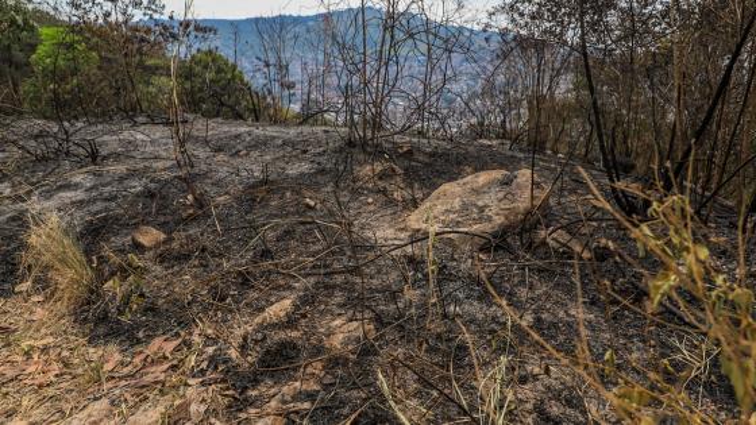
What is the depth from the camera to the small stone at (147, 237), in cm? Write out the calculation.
Edge pixels: (130, 237), (167, 237)
True span parallel to the image plane ~ 16.4 cm
Apparent span = 167 - 130 = 37 px
Focal length ~ 530 px
Depth = focal length * true span / apparent span = 530 * 16.4 / 37 = 234.9 cm
